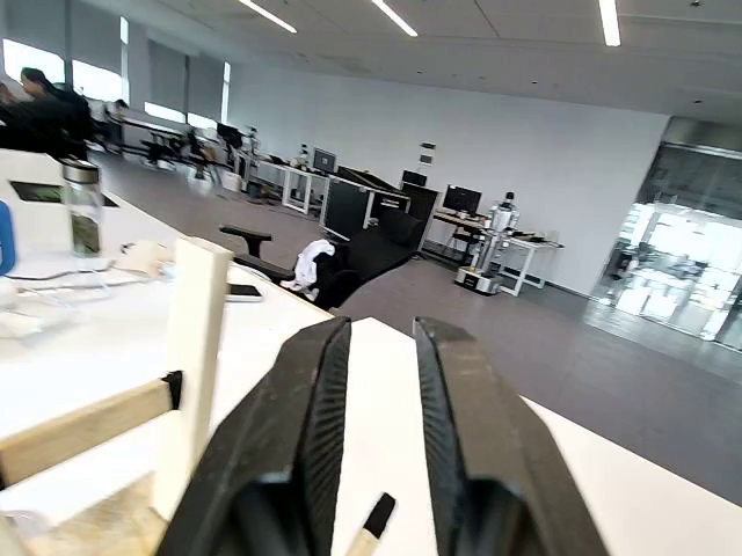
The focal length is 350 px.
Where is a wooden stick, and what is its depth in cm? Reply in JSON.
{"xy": [55, 440], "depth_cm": 16.1}
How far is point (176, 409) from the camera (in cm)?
21.4
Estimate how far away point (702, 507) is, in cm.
44.4
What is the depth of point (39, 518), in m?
0.240
